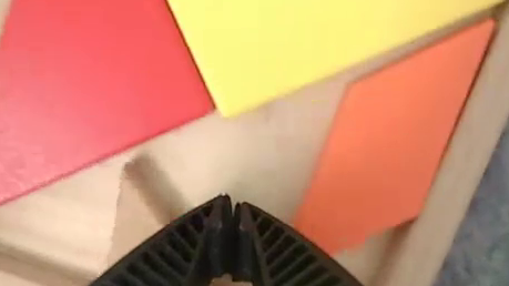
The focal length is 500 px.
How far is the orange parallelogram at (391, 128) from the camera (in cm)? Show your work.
True span ≈ 2.6 cm
Edge pixels: (339, 107), (443, 149)
Apparent span = sqrt((443 - 339)^2 + (149 - 107)^2) = 112 px
Depth = focal length * true span / apparent span = 500 * 2.6 / 112 = 11.6 cm
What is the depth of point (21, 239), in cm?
12.6
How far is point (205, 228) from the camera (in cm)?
11.1
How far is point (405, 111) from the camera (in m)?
0.118
